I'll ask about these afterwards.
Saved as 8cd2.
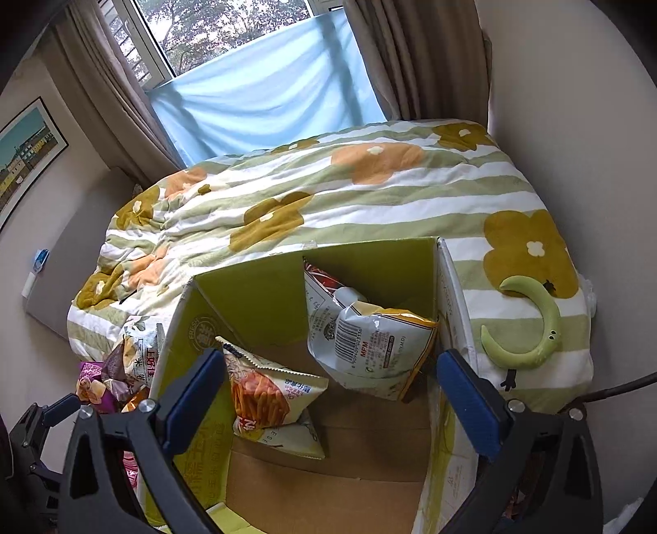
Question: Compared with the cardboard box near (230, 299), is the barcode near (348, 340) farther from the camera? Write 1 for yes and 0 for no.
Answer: 0

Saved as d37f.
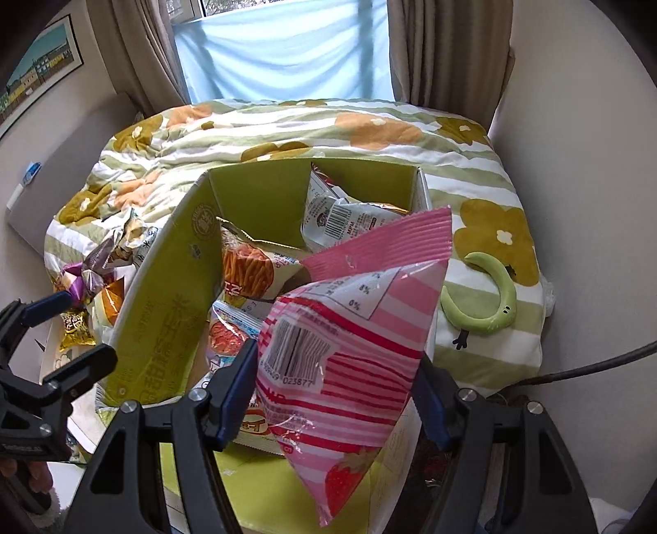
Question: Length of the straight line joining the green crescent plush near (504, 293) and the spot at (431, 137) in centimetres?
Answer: 55.1 centimeters

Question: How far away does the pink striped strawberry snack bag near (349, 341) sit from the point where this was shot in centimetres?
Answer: 8.5 centimeters

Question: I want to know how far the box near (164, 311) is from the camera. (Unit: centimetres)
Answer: 22.0 centimeters

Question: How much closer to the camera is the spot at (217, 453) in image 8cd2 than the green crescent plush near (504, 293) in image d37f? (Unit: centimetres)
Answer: 22.3 centimeters

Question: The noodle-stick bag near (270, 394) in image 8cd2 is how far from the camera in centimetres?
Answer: 18.6 centimeters

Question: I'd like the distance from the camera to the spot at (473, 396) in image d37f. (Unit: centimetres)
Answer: 7.0 centimeters

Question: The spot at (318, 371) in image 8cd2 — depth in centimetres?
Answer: 26.0 centimeters

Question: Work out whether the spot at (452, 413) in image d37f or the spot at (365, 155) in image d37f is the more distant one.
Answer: The spot at (365, 155) in image d37f

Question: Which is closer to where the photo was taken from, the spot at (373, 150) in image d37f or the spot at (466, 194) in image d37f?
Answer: The spot at (466, 194) in image d37f

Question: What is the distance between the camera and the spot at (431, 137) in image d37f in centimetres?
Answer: 67.9 centimeters

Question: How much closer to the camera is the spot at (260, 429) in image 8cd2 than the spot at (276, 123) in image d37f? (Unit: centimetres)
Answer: 61.1 centimeters

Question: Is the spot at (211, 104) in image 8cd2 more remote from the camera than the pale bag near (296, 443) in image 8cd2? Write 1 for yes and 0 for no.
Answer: 1

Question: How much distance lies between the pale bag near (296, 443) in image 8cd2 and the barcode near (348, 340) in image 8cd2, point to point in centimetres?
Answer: 12.0 centimeters

